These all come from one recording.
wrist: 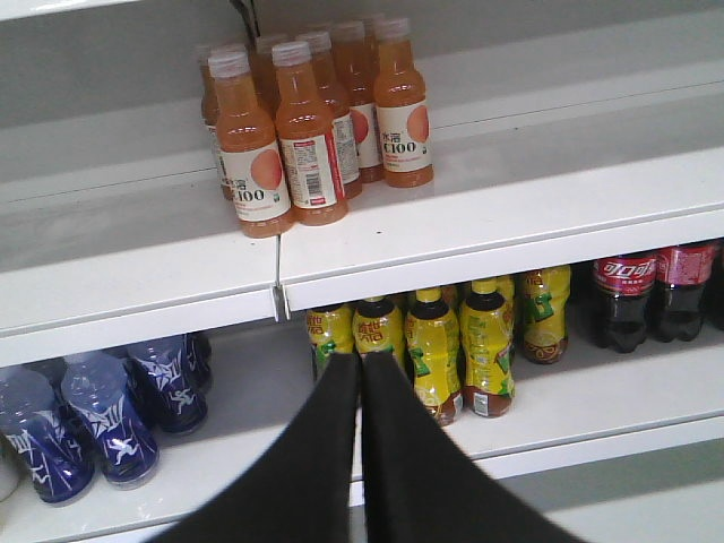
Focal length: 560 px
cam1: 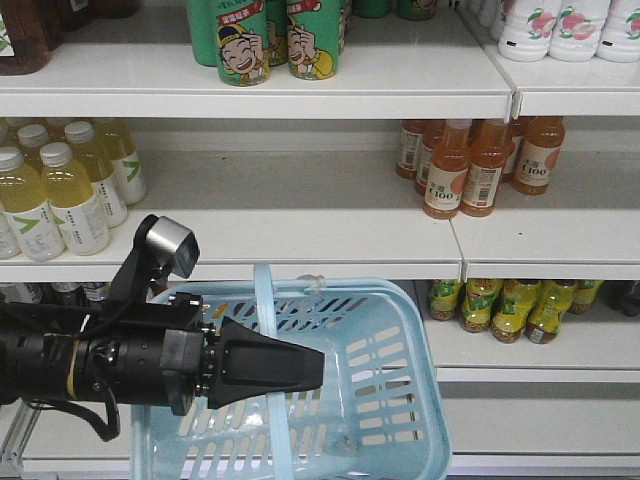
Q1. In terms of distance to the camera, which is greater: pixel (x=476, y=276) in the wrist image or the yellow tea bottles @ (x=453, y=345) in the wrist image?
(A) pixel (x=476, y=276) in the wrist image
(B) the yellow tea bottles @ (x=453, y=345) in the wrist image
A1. (B) the yellow tea bottles @ (x=453, y=345) in the wrist image

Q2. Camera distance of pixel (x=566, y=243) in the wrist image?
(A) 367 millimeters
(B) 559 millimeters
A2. (B) 559 millimeters

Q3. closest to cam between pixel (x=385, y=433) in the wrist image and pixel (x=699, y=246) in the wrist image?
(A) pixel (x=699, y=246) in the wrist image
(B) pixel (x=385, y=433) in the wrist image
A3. (B) pixel (x=385, y=433) in the wrist image

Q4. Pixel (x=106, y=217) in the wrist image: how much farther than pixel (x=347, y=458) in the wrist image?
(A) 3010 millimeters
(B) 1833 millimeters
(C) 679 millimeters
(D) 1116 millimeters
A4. (C) 679 millimeters

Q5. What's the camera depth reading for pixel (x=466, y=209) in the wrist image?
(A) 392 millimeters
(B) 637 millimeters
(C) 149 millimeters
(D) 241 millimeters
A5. (B) 637 millimeters

